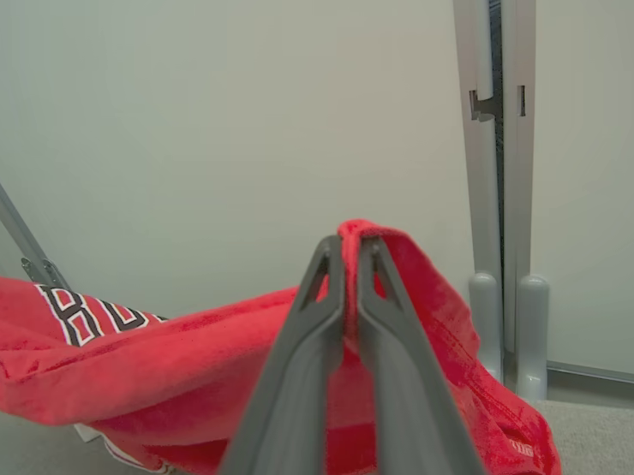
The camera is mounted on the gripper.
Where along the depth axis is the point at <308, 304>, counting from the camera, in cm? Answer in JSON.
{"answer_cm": 8.3}

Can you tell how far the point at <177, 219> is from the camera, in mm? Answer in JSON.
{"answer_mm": 778}

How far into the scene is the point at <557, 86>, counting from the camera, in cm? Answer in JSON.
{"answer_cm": 43.5}

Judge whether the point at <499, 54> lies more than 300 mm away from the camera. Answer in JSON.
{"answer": true}

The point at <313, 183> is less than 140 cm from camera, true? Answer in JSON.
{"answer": true}

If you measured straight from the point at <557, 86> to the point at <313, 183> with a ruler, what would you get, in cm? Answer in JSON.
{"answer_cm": 33.6}

